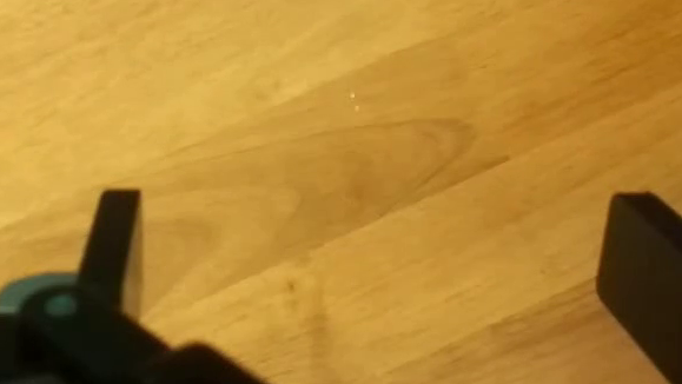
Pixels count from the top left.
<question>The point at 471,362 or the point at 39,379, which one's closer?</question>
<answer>point at 39,379</answer>
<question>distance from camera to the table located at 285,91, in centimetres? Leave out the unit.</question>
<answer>44.0</answer>
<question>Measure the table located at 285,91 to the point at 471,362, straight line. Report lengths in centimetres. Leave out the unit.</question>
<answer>17.6</answer>
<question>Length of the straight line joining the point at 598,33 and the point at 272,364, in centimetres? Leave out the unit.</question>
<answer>24.3</answer>
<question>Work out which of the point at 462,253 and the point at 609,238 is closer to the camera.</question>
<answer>point at 609,238</answer>
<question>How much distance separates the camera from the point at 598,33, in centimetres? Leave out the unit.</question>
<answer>47.3</answer>
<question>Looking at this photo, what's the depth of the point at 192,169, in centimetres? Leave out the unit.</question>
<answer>43.5</answer>
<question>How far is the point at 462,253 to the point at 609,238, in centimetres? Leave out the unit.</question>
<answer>30.5</answer>
